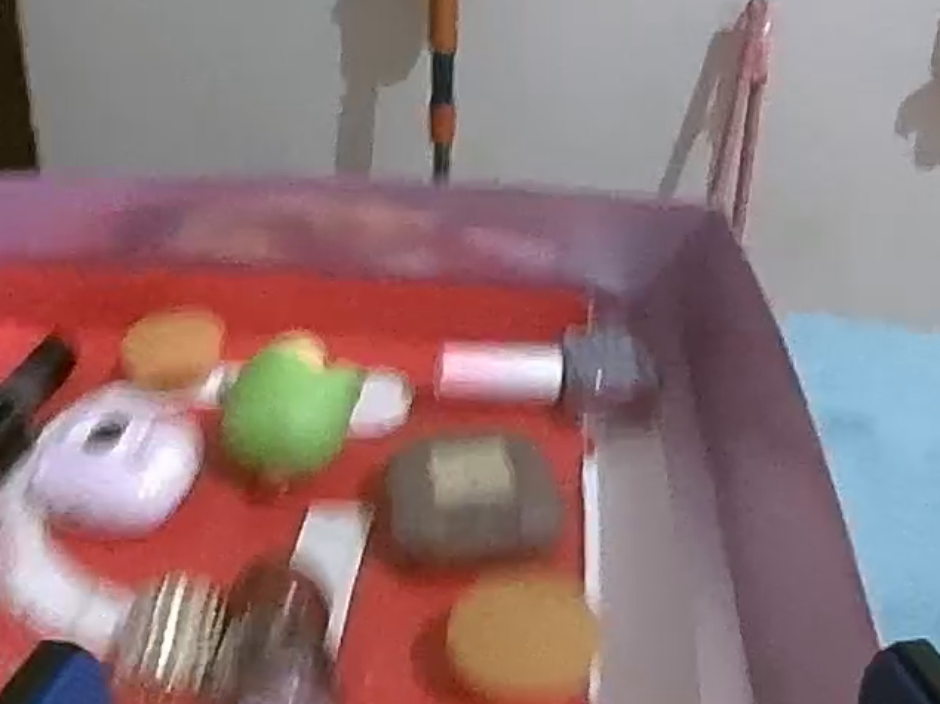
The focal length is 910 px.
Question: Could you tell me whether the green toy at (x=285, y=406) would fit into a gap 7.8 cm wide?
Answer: Yes.

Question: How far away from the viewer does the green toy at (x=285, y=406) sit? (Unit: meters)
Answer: Roughly 0.271 m.

